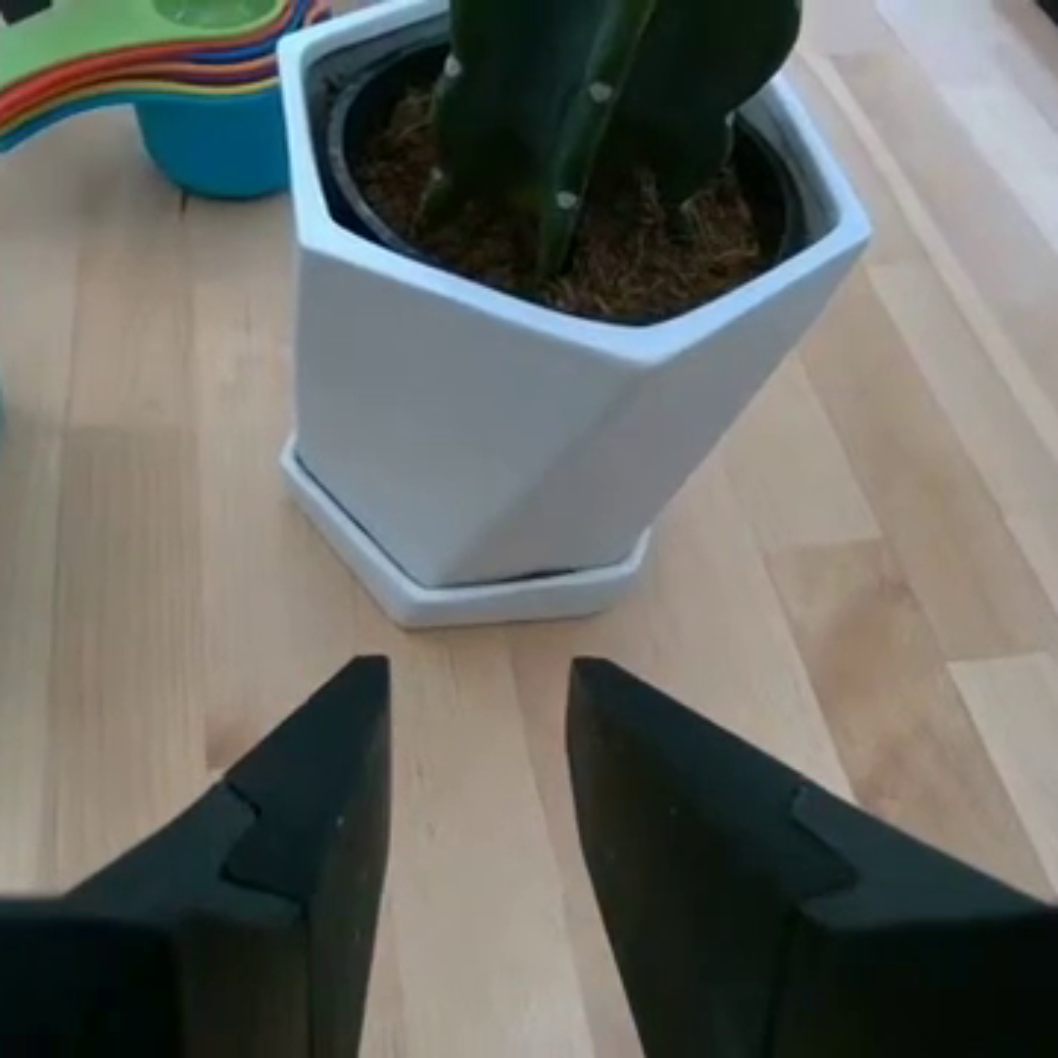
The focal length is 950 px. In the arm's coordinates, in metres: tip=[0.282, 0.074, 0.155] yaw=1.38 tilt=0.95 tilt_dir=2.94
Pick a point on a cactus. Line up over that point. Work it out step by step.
Cactus: at (595, 89)
Where the gripper would land: (428, 956)
Gap right in the image ≈ 0.026 m
Gap up in the image ≈ 0.121 m
Image right, in the arm's axes = (cos(yaw), sin(yaw)) = (cos(1.38), sin(1.38)) = (0.190, 0.982)
Image up, in the arm's axes = (-sin(yaw), cos(yaw)) = (-0.982, 0.190)
Move = gap right × image right + gap up × image up = 0.026 × (0.190, 0.982) + 0.121 × (-0.982, 0.190) = (-0.114, 0.049) m
Target = tip + move = (0.282, 0.074) + (-0.114, 0.049) = (0.168, 0.123) m
Distance to move = √((-0.114)² + 0.049²) = 0.124 m
Lined up to begin with (within 0.02 m)? 0.124 ≥ 0.02, so no
